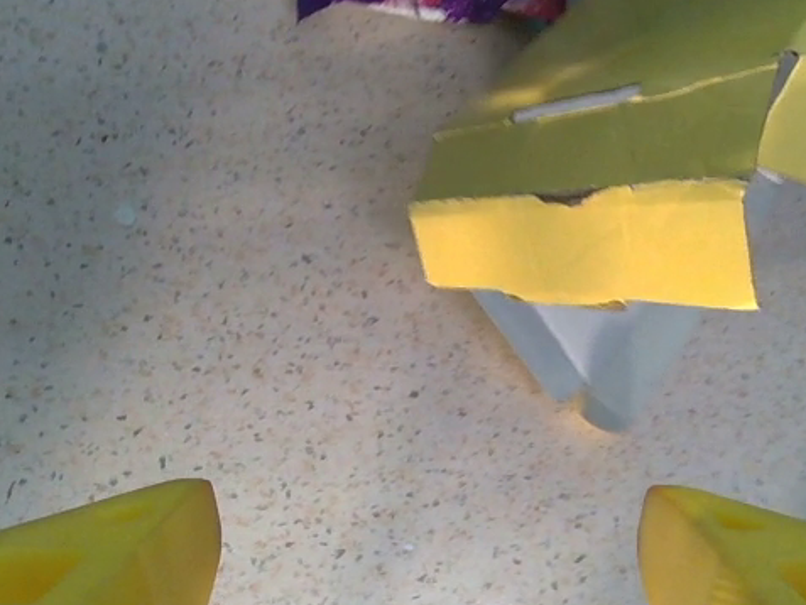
What movement along the gripper's own three axes takes its tips to the box at (641,129)?
2.3 in to the right / 1.1 in up / 4.4 in forward.

